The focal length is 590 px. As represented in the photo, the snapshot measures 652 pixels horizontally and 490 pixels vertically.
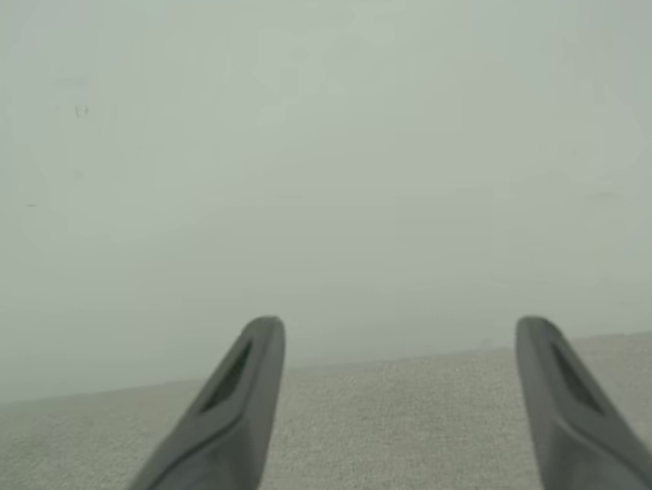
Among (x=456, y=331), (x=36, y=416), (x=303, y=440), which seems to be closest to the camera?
(x=303, y=440)

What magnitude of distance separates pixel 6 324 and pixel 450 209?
0.592 metres

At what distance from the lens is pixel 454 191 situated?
63.4cm

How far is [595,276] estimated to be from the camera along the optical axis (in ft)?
2.065

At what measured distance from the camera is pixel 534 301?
0.649 m

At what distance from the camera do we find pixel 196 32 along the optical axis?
64.2 cm

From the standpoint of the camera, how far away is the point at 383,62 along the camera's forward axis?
0.612 meters

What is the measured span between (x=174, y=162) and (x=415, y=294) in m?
0.311

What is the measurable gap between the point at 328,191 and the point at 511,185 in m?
0.200

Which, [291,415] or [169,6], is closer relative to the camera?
[291,415]

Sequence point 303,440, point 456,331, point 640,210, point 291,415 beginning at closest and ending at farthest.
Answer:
point 303,440 → point 291,415 → point 640,210 → point 456,331

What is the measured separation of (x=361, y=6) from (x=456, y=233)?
251mm

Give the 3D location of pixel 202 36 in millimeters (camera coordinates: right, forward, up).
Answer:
(-126, 642, 215)

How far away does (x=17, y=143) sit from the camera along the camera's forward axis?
71.8 cm

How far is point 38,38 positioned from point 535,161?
548mm

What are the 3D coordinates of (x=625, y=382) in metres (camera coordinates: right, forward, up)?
(0.209, 0.382, -0.095)

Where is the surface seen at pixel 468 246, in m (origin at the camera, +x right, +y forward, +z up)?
(0.160, 0.648, 0.000)

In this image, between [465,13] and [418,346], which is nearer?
[465,13]

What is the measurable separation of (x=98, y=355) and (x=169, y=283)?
0.152 m

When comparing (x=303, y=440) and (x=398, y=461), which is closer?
(x=398, y=461)

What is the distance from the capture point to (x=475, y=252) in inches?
25.51

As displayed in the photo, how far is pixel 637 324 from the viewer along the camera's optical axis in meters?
0.634

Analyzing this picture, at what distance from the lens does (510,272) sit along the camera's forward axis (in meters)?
0.648
